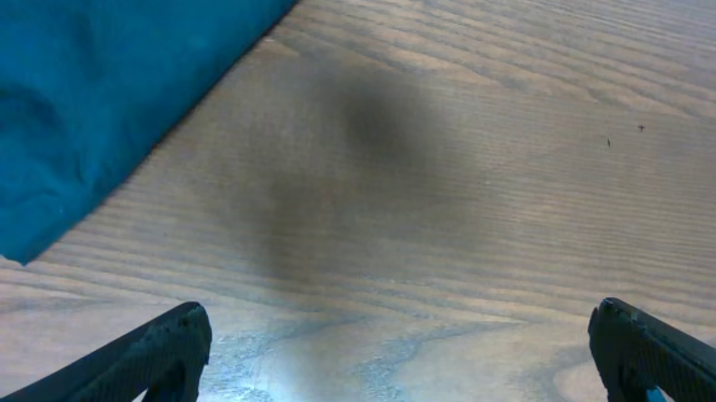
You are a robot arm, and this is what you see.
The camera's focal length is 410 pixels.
Along the tool's pointing axis, how far past the tip is the stitched blue fabric seen at 128,26? Reply in plain English. I'd say 18.9cm.
To center the gripper on the stitched blue fabric seen at 128,26, go left or right? Reply in plain English. Hmm, left.
